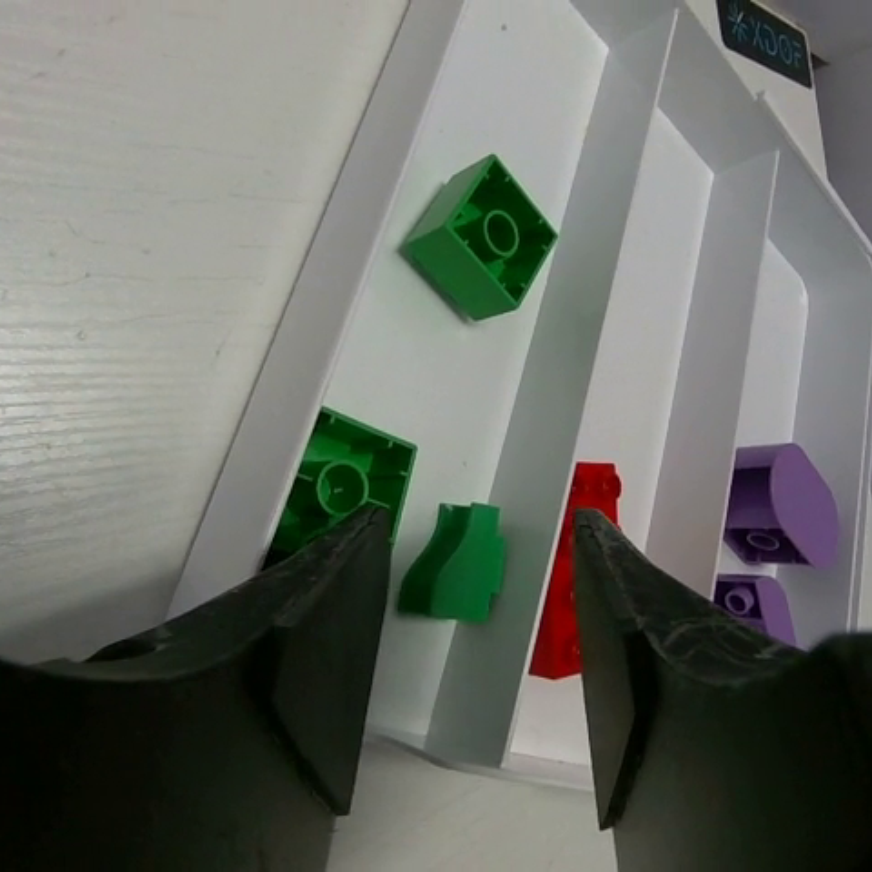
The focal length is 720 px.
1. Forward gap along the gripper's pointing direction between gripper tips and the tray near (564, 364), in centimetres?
7.7 centimetres
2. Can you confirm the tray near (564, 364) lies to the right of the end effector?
yes
